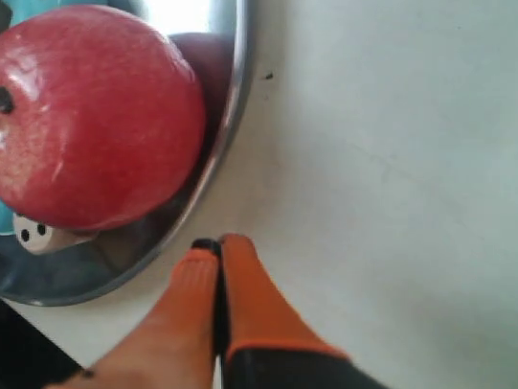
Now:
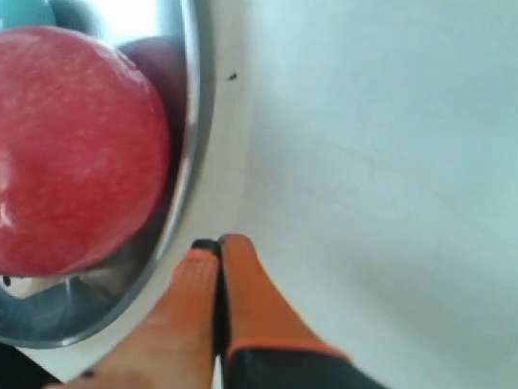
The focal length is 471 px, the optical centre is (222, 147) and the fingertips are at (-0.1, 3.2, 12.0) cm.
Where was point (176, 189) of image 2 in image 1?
[206, 169]
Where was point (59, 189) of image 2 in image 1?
[117, 149]
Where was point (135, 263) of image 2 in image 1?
[150, 237]
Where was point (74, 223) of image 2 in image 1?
[122, 182]
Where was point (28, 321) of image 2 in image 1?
[31, 279]
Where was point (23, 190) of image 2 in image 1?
[86, 145]
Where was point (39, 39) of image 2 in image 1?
[111, 17]
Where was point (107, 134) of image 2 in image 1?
[162, 108]
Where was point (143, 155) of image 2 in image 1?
[186, 132]
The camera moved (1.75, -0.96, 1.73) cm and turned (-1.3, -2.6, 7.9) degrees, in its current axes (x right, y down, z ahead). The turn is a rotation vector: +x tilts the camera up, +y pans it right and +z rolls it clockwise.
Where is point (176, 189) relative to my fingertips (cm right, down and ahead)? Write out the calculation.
Same point in image 1: (206, 169)
Lens distortion: small
Without the rotation = (206, 169) rotated by (1.3, 2.6, -7.9) degrees = (230, 159)
Shift in x = 230 − 176 = 54 px
Pixels from centre = 230 − 222 = 8 px
Depth = (focal length × move right − pixels from centre × move ahead) / shift = (471 × 1.75 − 8 × 1.73) / 54 = (824.25 − 13.84) / 54 = 810.41 / 54 = 15.0 cm
Right of the camera = (x − centre x) × depth / focal length = (176 − 222) × 15.0 / 471 = -1.5 cm
Down from the camera = (y − centre y) × depth / focal length = (189 − 147) × 15.0 / 471 = 1.3 cm
From the fingertips = (right, down, depth) − fingertips = (-1.5, 1.3, 15.0) − (-0.1, 3.2, 12.0) = (-1.4, -1.9, 3.0) cm
Between the fingers? no
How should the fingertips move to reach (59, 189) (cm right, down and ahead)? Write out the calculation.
Same point in image 1: (117, 149)
Lens distortion: small
Without the rotation = (117, 149) rotated by (1.3, 2.6, -7.9) degrees = (140, 151)
Shift in x = 140 − 59 = 81 px
Pixels from centre = 140 − 222 = -82 px
Depth = (focal length × move right − pixels from centre × move ahead) / shift = (471 × 1.75 − (-82) × 1.73) / 81 = (824.25 − (-141.86)) / 81 = 966.11 / 81 = 11.9 cm
Right of the camera = (x − centre x) × depth / focal length = (59 − 222) × 11.9 / 471 = -4.1 cm
Down from the camera = (y − centre y) × depth / focal length = (189 − 147) × 11.9 / 471 = 1.1 cm
From the fingertips = (right, down, depth) − fingertips = (-4.1, 1.1, 11.9) − (-0.1, 3.2, 12.0) = (-4.0, -2.1, -0.1) cm
Between the fingers? no
